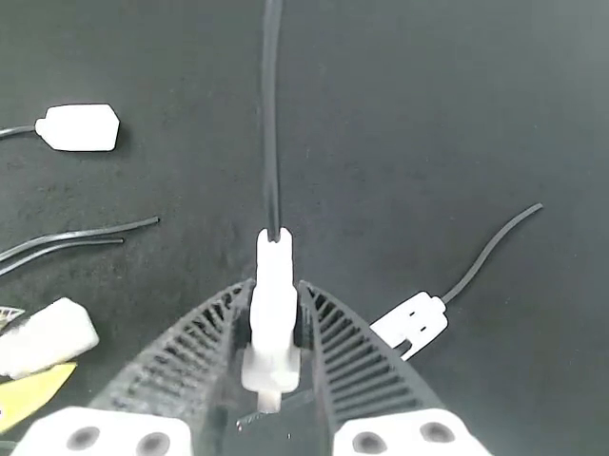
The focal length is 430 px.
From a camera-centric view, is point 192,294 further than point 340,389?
Yes

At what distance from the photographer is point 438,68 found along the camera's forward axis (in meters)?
0.380

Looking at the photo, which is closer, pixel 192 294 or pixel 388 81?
pixel 192 294

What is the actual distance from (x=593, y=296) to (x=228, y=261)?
0.877 ft

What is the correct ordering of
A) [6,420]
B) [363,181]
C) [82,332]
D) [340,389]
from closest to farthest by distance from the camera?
[340,389]
[6,420]
[82,332]
[363,181]

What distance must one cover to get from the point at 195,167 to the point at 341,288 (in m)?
0.142

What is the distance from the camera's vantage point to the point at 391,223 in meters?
0.324

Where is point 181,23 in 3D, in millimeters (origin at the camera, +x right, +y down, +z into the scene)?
(-116, -178, 374)

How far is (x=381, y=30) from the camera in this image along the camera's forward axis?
391mm

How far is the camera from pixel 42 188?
310 mm

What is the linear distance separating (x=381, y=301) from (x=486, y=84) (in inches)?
8.69

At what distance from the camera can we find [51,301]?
284 mm

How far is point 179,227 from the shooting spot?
0.308 meters

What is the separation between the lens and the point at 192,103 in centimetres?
34.6

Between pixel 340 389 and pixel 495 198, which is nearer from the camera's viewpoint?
pixel 340 389

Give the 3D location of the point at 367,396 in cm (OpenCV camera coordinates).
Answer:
(1.0, 3.3, 8.5)

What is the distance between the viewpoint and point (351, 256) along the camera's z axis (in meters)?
0.312

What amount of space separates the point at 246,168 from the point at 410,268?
0.144 meters

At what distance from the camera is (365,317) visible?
29.7 cm

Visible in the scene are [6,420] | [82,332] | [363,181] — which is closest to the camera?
[6,420]

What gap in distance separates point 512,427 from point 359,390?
24.7 cm

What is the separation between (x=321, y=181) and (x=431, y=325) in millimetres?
132

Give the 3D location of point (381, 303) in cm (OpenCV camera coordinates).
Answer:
(4.6, 5.3, 30.1)
